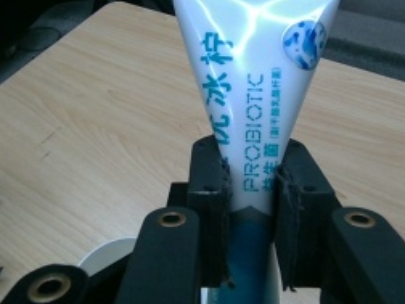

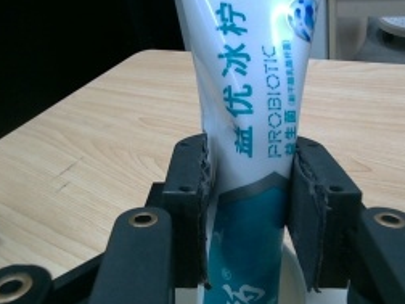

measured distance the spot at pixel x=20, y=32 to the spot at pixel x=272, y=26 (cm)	147.2
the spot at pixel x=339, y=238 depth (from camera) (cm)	7.3
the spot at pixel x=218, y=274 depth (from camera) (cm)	9.4
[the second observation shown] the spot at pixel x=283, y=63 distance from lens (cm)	8.1
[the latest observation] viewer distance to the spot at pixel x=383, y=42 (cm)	173.0
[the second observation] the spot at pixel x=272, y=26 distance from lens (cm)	7.8
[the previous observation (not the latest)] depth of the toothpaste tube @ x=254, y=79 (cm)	8.1
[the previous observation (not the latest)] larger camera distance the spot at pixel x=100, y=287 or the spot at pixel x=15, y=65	spot at pixel x=15, y=65
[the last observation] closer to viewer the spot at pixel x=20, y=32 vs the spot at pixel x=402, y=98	spot at pixel x=402, y=98
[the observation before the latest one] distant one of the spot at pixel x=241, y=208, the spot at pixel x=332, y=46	spot at pixel x=332, y=46
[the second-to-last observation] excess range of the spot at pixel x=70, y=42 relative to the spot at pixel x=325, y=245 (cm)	48.0
